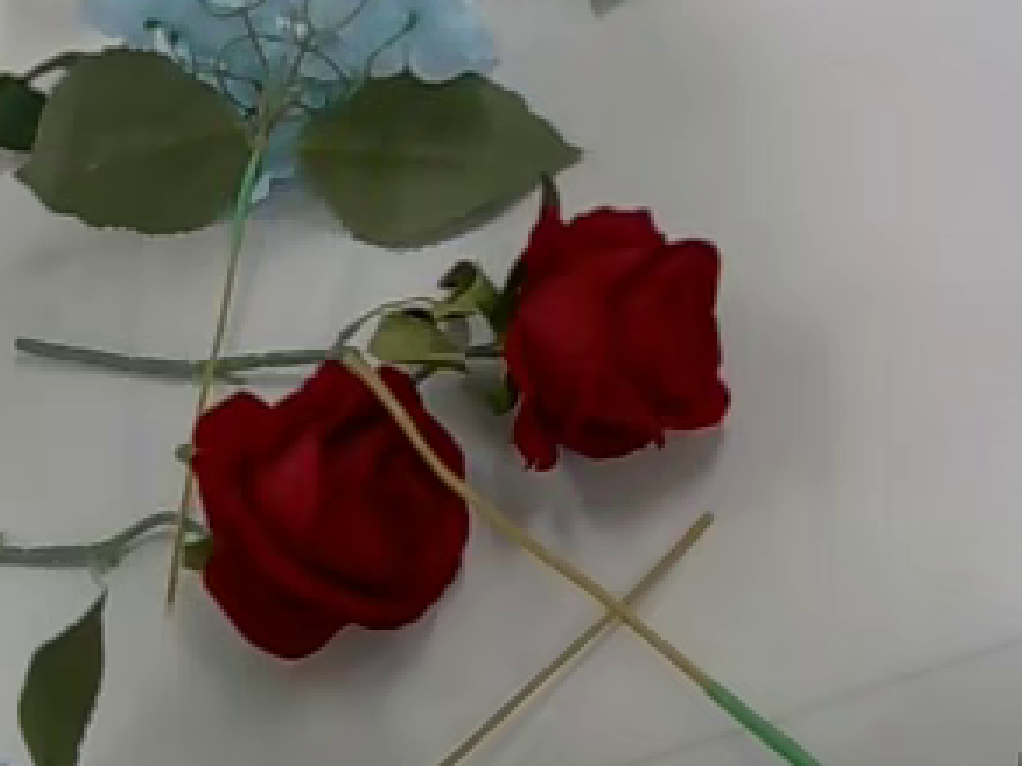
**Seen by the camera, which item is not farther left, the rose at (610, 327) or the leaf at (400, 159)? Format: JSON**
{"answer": "the rose"}

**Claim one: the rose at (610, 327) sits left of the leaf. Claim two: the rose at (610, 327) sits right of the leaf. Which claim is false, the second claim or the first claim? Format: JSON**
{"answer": "the first claim"}

